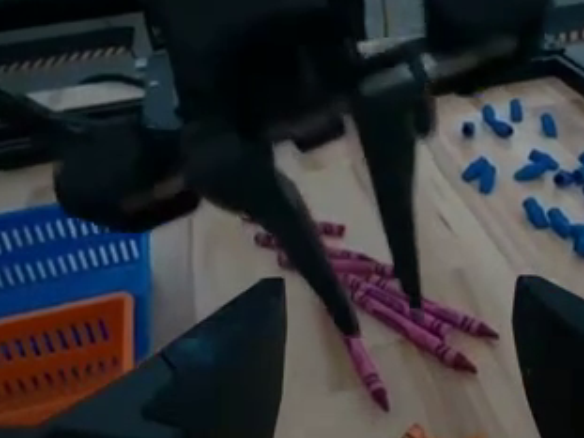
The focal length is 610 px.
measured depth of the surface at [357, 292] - 39 cm
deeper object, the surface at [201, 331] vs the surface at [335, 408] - the surface at [335, 408]
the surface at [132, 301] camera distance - 33 cm
